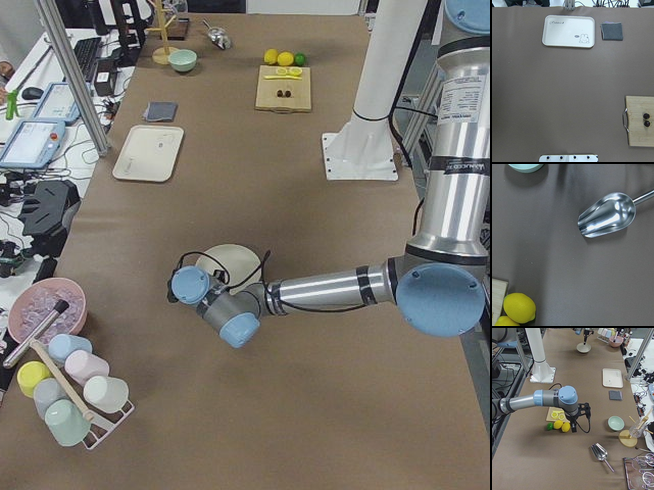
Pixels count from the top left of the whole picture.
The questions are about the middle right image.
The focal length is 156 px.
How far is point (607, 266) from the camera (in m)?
0.429
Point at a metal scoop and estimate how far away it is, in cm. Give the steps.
Position in the image: (608, 214)
Endpoints: (614, 192), (624, 227)
Size in the image = sqrt((624 - 614)^2 + (227 - 192)^2) = 36 px
True size ≈ 9.5 cm
Distance from the camera = focal length * true size / size in the image = 156 * 9.5 / 36 = 41.2 cm
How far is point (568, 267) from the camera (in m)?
0.435
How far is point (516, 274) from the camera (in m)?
0.442
